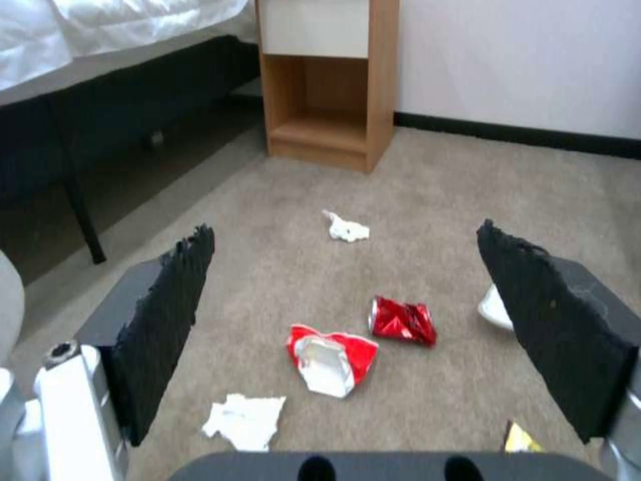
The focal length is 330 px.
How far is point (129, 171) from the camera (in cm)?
118.6
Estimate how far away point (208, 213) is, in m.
0.950
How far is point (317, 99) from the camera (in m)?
1.365
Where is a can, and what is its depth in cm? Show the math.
Location: (403, 321)
Opposite edges: (370, 314), (434, 327)
Apparent size = sqrt((434 - 370)^2 + (327 - 314)^2) = 65 px
Physical size ≈ 11.3 cm
Distance from the camera = focal length * physical size / apparent size = 330 * 11.3 / 65 = 57.4 cm
